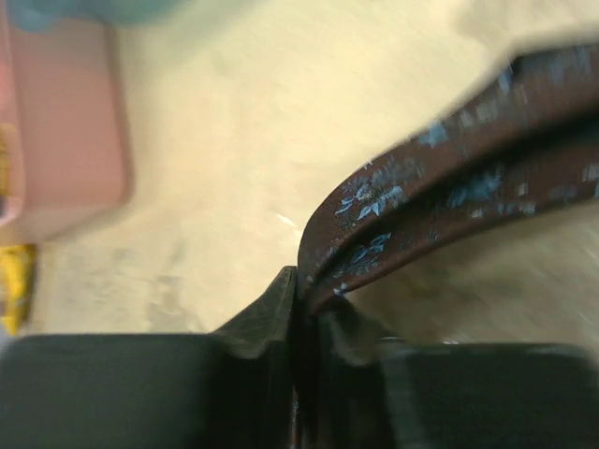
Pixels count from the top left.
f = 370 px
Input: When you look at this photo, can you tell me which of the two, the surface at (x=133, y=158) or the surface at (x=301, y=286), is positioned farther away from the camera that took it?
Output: surface at (x=133, y=158)
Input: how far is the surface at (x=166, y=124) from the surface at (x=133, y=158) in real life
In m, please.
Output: 0.057
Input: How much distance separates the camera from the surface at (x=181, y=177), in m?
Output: 0.277
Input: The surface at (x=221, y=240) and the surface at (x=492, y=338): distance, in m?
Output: 0.173
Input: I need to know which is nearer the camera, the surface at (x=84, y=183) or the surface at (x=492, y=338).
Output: surface at (x=492, y=338)
